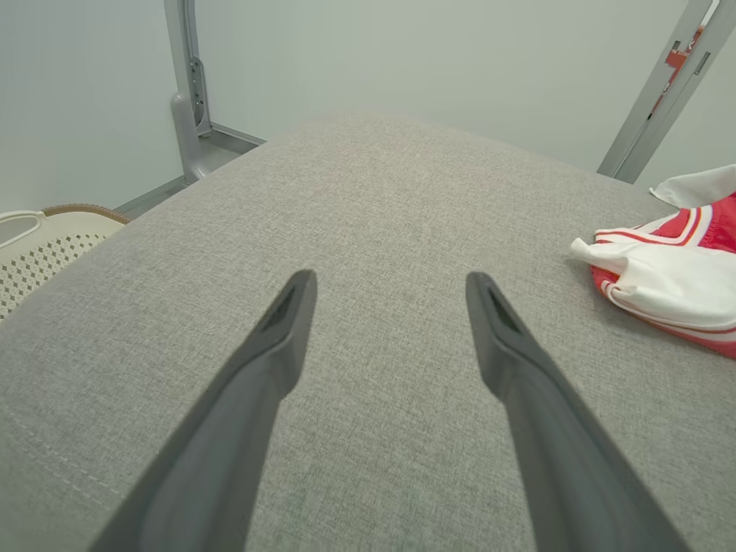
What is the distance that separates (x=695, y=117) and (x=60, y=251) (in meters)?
1.07

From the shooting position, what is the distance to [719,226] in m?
0.29

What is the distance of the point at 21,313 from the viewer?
22.2 centimetres

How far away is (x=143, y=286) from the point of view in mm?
226

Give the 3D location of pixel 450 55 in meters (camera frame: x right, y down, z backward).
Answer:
(0.158, -0.425, -0.696)

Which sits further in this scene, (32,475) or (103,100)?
(103,100)

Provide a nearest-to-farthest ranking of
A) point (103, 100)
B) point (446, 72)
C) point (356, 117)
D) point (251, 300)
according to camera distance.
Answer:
point (251, 300)
point (356, 117)
point (103, 100)
point (446, 72)

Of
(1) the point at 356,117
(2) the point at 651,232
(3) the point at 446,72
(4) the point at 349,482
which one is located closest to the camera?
(4) the point at 349,482

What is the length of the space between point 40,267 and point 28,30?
33.3 cm

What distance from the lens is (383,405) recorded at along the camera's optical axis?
18.8cm

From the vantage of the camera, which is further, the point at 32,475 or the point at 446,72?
the point at 446,72

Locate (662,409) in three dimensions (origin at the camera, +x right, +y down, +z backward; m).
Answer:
(0.161, 0.073, -0.198)

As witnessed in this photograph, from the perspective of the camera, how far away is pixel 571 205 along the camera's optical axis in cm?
33.8

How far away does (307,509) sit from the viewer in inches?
6.34

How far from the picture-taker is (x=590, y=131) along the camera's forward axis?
67.5 centimetres

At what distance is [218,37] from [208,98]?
0.542 feet

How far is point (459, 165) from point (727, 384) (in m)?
0.27

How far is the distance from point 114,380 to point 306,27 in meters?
0.83

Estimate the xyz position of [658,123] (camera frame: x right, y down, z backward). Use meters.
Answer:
(0.512, -0.270, -0.623)

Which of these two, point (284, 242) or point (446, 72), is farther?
point (446, 72)

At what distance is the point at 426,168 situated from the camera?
35.8 centimetres

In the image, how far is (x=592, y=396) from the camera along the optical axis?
0.653 feet

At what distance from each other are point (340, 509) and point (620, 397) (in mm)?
158
